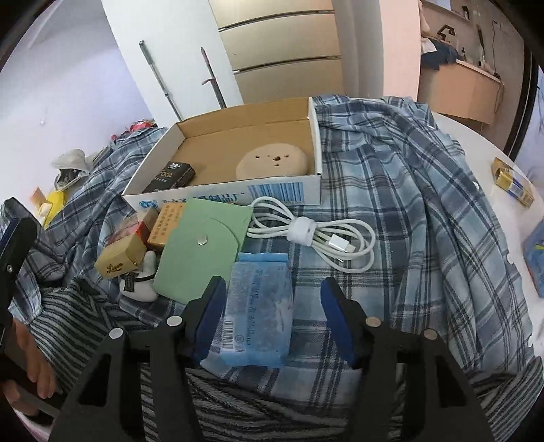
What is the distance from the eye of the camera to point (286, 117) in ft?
0.97

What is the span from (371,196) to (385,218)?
0.03 m

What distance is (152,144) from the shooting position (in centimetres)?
36.8

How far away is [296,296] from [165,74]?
1.77 metres

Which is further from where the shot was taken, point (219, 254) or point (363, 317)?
point (219, 254)

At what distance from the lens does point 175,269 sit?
155mm

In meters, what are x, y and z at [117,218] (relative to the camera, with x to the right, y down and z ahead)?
(-0.233, -0.014, 0.255)

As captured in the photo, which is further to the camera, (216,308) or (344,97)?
(344,97)

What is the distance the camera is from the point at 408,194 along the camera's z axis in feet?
0.56

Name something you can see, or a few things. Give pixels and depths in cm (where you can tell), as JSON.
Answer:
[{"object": "coiled white cable", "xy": [316, 234]}, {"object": "round beige puff", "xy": [272, 162], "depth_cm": 22.5}, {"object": "pale blue tissue packet", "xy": [258, 305], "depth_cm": 12.8}, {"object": "striped cloth", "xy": [85, 323]}, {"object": "green pouch", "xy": [200, 248], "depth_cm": 16.2}, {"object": "open cardboard box", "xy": [238, 192], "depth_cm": 19.2}]

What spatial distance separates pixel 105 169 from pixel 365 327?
48.1 cm

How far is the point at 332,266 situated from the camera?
0.519ft

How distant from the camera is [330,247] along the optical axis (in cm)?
16.0

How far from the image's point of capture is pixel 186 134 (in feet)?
1.09

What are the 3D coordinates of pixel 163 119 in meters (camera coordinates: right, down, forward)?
(-0.935, -0.935, 1.470)

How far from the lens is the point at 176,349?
0.06 metres

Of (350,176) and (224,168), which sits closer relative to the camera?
(350,176)

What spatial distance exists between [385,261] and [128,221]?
27.2cm
